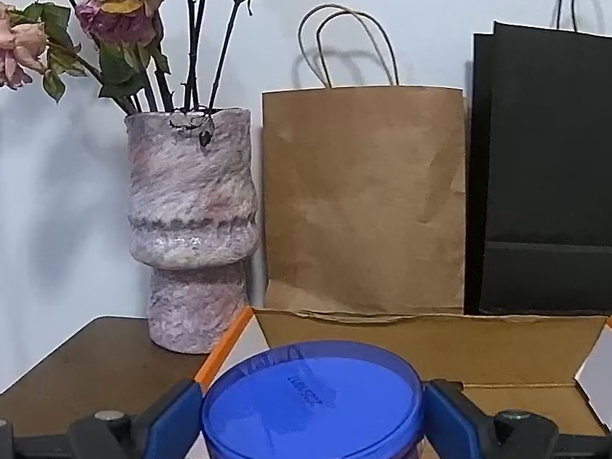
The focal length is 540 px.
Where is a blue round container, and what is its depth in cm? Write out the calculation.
Position in the image: (313, 408)
Endpoints: (202, 428), (422, 428)
Size in the image = 422 - 202 = 220 px
Real size: about 5.8 cm
Distance = focal length * real size / size in the image = 540 * 5.8 / 220 = 14.2 cm
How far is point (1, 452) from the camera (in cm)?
7.9
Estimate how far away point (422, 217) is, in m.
0.52
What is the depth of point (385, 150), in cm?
51.5
